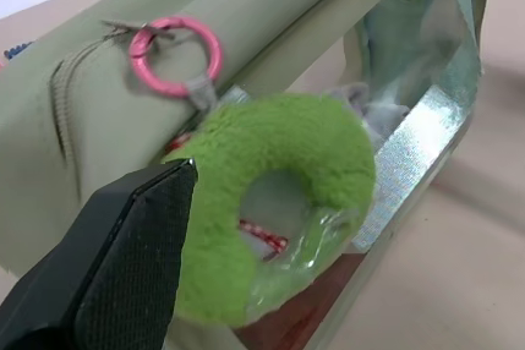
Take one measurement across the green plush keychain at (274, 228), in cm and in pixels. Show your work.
Actual span: about 5.8 cm
Opposite edges: (266, 98), (279, 306)
Apparent span = sqrt((279 - 266)^2 + (306 - 98)^2) = 208 px
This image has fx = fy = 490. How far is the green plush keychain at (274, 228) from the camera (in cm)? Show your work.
Depth = focal length * actual span / apparent span = 490 * 5.8 / 208 = 13.7 cm
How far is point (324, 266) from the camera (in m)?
0.142
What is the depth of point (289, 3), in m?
0.152
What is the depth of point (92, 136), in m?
0.128
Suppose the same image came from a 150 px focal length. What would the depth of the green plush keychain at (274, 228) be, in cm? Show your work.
Depth = focal length * actual span / apparent span = 150 * 5.8 / 208 = 4.2 cm
